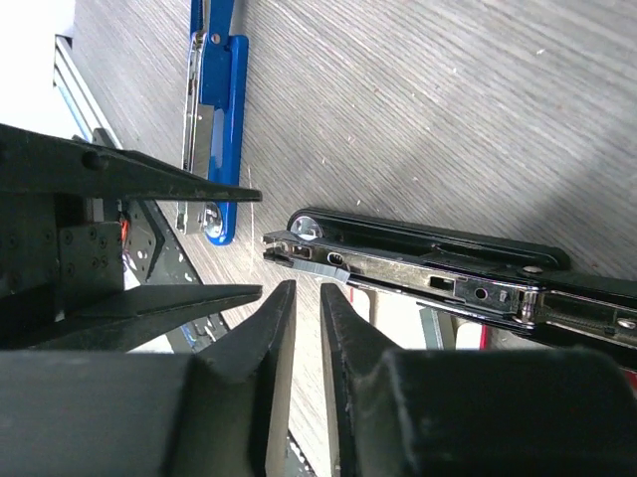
Q: Left or right of the claw is the blue stapler at (x=217, y=59)?
A: left
Q: Question for the scene: gripper goes 10 centimeters ahead in its facing direction — is the blue stapler at (x=217, y=59) still beyond it? True or false?
A: True.
